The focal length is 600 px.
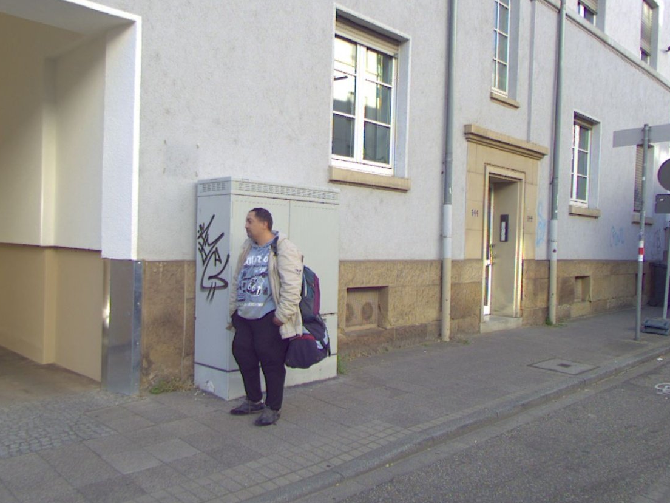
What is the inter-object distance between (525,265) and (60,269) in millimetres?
7433

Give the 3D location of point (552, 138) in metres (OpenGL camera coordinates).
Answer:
(3.84, 1.93, -11.10)

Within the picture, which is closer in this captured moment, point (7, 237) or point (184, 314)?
point (184, 314)

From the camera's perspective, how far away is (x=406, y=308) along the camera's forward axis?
787 centimetres

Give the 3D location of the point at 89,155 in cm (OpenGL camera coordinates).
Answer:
(-231, 87, -550)

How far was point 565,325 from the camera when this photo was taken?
34.3ft

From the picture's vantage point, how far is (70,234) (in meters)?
5.76

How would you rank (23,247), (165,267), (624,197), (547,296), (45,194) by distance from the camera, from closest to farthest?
(165,267)
(45,194)
(23,247)
(547,296)
(624,197)

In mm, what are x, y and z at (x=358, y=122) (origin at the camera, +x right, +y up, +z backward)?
(275, 1517, -7407)

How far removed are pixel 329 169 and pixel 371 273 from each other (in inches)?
54.5

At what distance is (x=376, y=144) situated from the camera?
8.35 metres

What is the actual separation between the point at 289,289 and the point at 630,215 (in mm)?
12224

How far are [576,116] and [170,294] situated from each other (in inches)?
365

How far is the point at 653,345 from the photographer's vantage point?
9.02 meters

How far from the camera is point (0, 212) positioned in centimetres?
677

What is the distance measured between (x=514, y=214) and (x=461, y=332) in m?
2.55

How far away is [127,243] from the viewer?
16.5 ft

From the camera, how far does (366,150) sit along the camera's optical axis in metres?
7.76

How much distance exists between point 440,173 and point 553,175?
363 cm

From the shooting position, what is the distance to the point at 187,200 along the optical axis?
537 centimetres

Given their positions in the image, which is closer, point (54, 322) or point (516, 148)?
point (54, 322)

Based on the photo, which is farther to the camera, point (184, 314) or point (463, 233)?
point (463, 233)

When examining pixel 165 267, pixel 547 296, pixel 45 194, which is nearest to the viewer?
pixel 165 267
